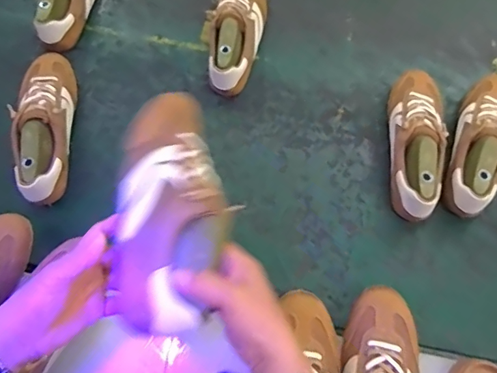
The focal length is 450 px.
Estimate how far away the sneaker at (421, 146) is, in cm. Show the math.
Opposite edges: (415, 69), (421, 221)
Real span across the line of sight ≈ 23.9 cm
Apparent span = √((421 − 415)² + (221 − 69)²) = 152 px
Depth = focal length × real span ÷ apparent span = 450 × 23.9 ÷ 152 = 70.8 cm
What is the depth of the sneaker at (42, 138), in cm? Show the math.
Opposite edges: (50, 52), (31, 203)
Real span across the line of sight ≈ 23.9 cm
Apparent span = √((50 − 31)² + (203 − 52)²) = 152 px
Depth = focal length × real span ÷ apparent span = 450 × 23.9 ÷ 152 = 70.8 cm
